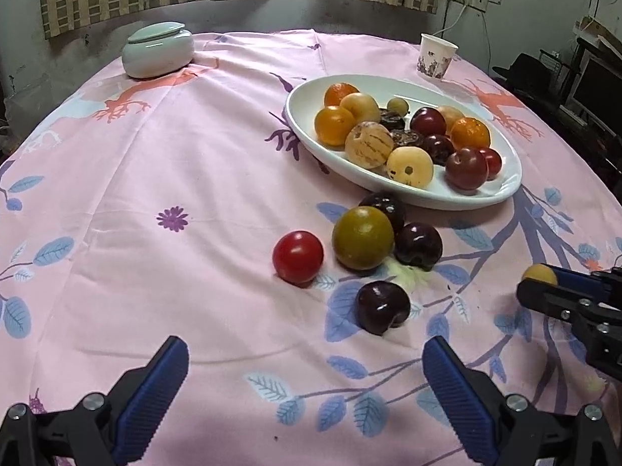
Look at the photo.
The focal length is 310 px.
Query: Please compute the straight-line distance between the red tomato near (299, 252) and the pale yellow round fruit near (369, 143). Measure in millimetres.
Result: I get 115mm.
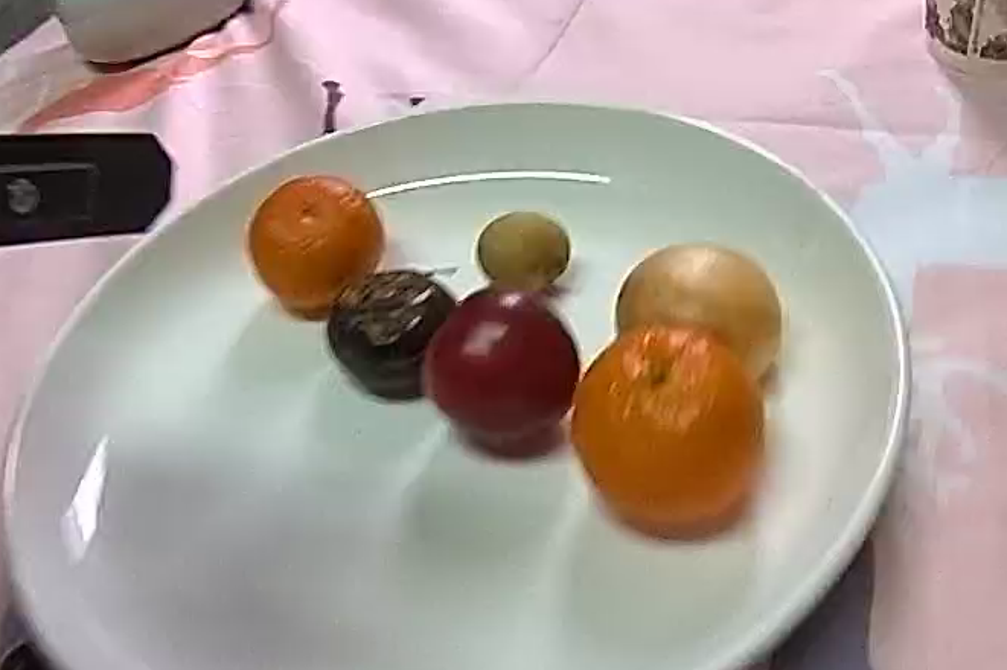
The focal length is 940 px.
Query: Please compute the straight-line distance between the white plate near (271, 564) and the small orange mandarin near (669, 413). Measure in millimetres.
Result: I get 113mm.
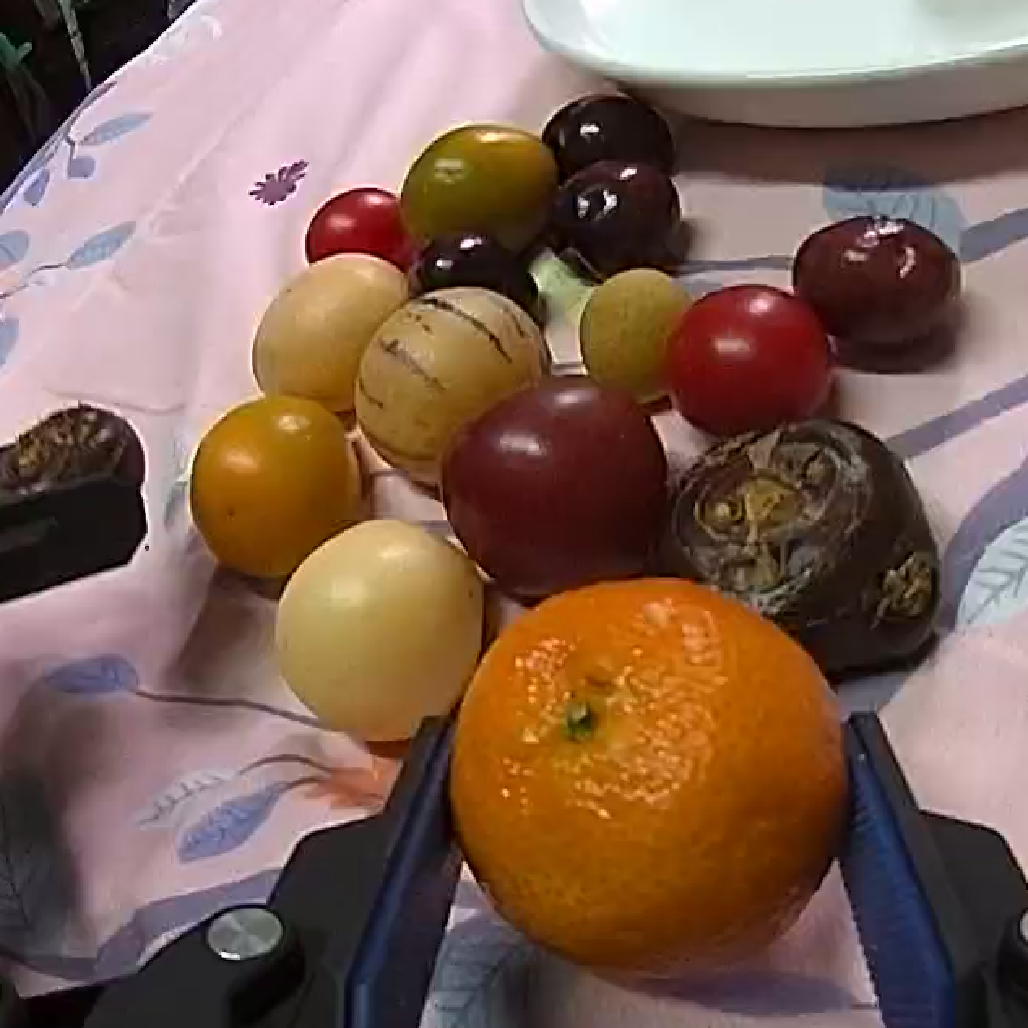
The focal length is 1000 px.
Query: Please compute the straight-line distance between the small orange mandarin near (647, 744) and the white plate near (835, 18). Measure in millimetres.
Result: I get 255mm.
